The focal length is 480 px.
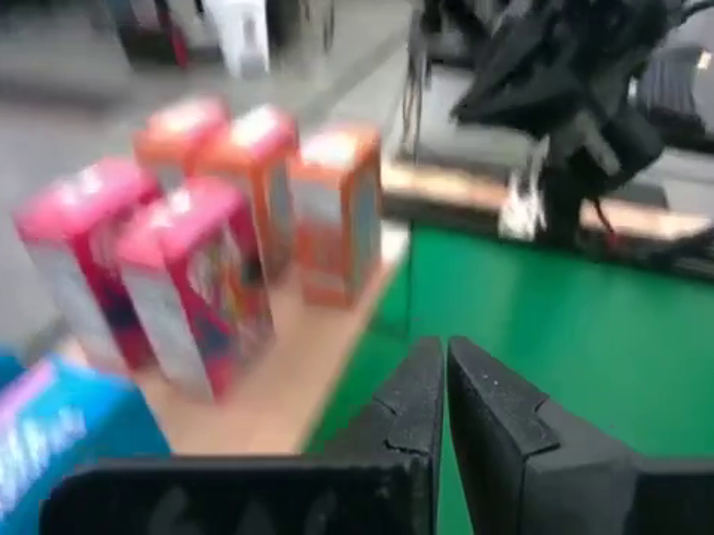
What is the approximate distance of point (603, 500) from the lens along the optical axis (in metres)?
0.038

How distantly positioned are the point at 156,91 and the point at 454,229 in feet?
11.357

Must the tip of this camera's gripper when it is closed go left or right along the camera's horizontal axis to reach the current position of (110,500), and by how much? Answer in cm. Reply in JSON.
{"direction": "left", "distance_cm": 3.8}

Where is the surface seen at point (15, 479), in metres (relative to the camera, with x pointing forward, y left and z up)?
(0.158, 0.106, -0.066)

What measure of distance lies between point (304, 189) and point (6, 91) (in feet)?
13.562

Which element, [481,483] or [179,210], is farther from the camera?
[179,210]

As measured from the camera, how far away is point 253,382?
0.338m

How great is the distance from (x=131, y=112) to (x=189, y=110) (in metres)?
3.309

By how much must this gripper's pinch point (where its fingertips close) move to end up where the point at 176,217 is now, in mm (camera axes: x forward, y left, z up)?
(164, 118, 47)

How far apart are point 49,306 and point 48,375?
6.413 ft

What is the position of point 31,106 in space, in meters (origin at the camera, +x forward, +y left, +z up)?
(3.351, 2.127, 1.061)

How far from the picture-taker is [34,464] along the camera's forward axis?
0.162 m

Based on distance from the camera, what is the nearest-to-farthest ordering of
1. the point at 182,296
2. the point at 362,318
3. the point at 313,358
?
the point at 182,296 < the point at 313,358 < the point at 362,318

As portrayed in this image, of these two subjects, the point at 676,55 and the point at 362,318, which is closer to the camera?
the point at 362,318

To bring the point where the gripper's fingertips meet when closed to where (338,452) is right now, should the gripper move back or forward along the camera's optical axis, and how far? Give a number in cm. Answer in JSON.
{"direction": "back", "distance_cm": 5.0}

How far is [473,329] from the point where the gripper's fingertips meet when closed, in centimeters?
48.8

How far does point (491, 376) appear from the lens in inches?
3.19

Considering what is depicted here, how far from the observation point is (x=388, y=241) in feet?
1.526

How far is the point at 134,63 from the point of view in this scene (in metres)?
3.927

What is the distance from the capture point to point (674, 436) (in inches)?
17.86

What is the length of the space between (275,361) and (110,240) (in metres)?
0.133

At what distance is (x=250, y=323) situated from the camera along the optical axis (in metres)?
0.335

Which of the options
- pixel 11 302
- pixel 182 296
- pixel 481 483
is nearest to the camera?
pixel 481 483

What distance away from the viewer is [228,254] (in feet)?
0.969

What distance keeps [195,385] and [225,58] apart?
155.05 inches

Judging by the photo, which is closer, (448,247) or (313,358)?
(313,358)

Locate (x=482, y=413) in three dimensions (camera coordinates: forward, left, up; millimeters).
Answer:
(72, -19, -22)
